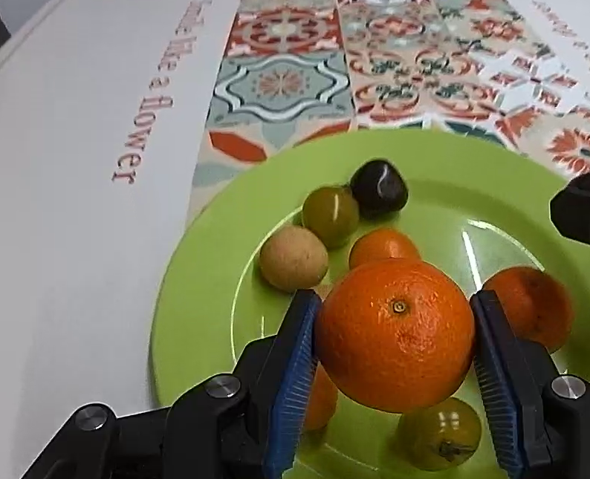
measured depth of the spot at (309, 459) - 14.9 cm
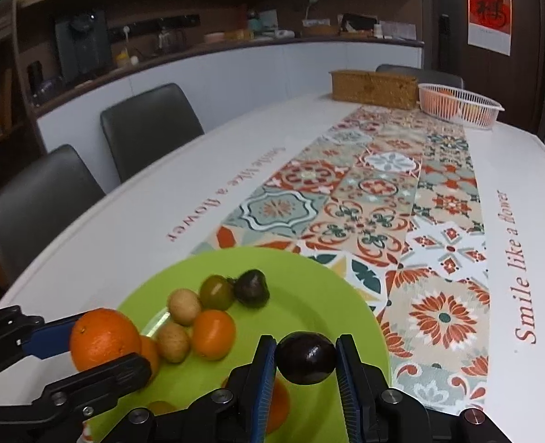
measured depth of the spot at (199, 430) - 5.7 cm
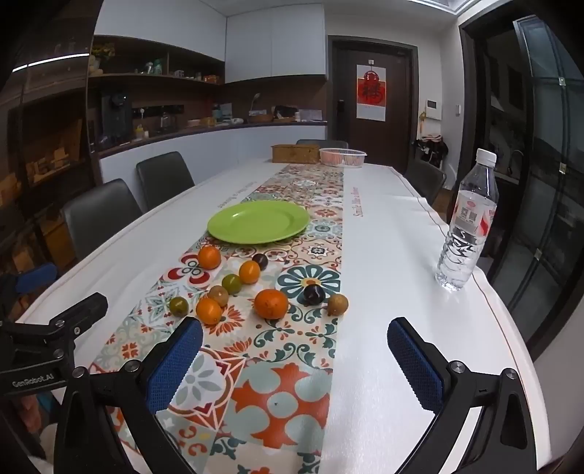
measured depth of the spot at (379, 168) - 111.6 cm
